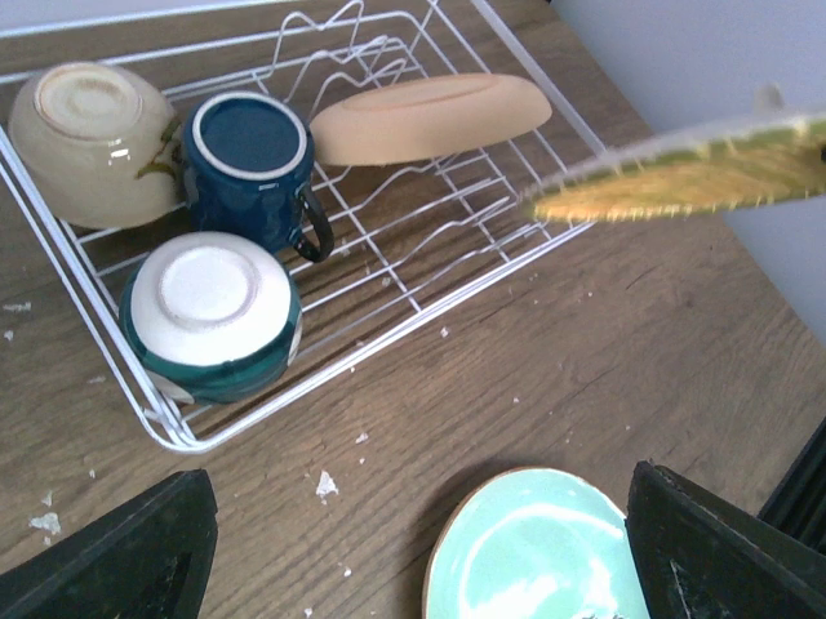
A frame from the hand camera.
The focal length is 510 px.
Prompt: Would the dark blue mug survive a crop that discards the left half of the image?
(A) no (B) yes
Response: (A)

Prompt: Should the camera pan right to bring the dark blue mug to the centre of the shot?
(A) yes (B) no
Response: (B)

